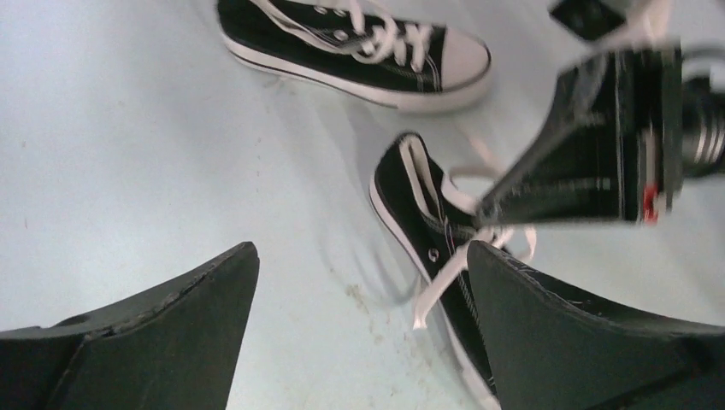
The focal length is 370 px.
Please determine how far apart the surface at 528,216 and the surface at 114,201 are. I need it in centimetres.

29.9

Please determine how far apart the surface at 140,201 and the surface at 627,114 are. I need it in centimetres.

33.4

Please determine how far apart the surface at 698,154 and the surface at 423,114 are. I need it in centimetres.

20.8

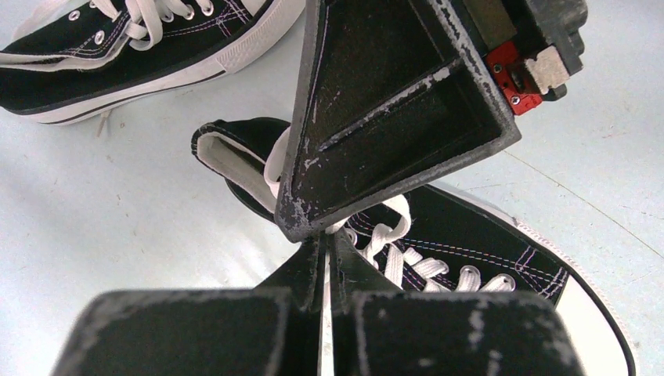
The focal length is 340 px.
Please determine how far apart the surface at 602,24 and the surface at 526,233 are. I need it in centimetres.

14.3

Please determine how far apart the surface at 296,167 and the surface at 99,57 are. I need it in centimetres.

19.1

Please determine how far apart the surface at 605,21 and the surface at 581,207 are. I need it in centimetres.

11.7

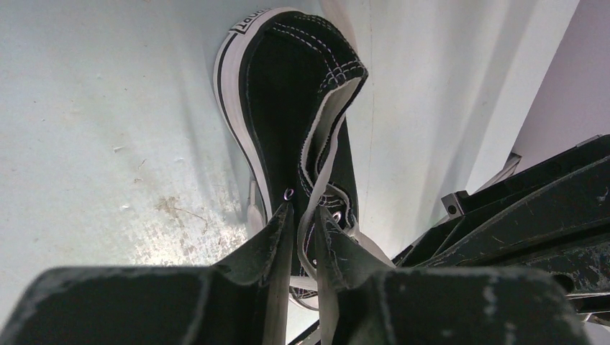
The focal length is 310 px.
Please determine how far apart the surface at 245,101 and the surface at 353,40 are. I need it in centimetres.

10.2

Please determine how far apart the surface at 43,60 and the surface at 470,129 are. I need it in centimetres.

43.4

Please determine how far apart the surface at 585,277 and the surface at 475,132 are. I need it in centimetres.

34.3

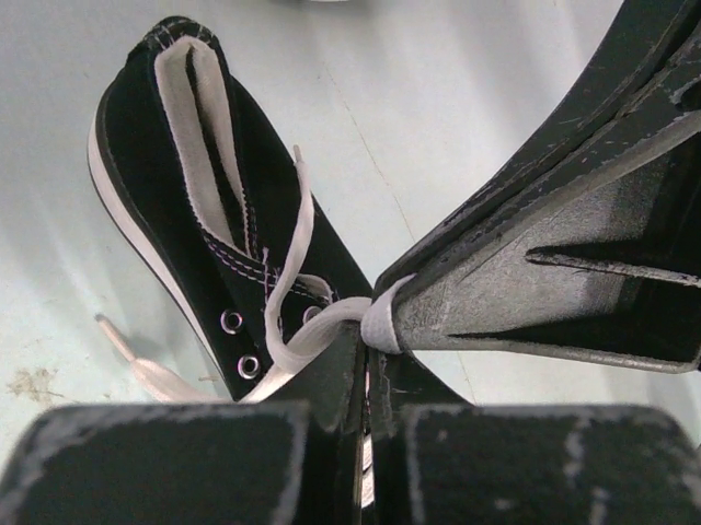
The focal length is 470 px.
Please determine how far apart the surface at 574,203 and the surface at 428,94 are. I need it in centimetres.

17.7

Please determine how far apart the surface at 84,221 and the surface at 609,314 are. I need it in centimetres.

17.1

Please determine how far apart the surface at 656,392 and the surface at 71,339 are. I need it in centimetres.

39.4

